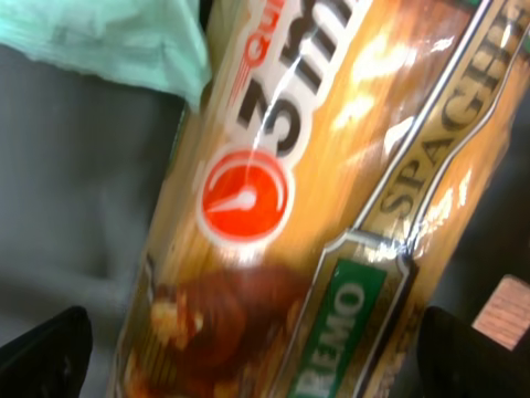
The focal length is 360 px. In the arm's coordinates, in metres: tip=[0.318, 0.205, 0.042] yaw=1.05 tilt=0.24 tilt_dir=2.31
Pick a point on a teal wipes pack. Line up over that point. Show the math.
Teal wipes pack: pixel (128, 40)
Spot straight below the gripper: (244, 326)
Offset right in the picture ≈ -0.029 m
Offset up in the picture ≈ 0.073 m
Picture right, in the arm's axes = (cos(yaw), sin(yaw)) = (cos(1.05), sin(1.05)) = (0.498, 0.867)
Picture up, in the arm's axes = (-sin(yaw), cos(yaw)) = (-0.867, 0.498)
Move = offset right * picture right + offset up * picture up = -0.029 * (0.498, 0.867) + 0.073 * (-0.867, 0.498) = (-0.078, 0.011) m
New position = tip + move = (0.318, 0.205) + (-0.078, 0.011) = (0.240, 0.216) m
Distance to move = sqrt((-0.078)^2 + 0.011^2) = 0.079 m
Lined up before the move (within 0.02 m)? 0.079 >= 0.02, so no
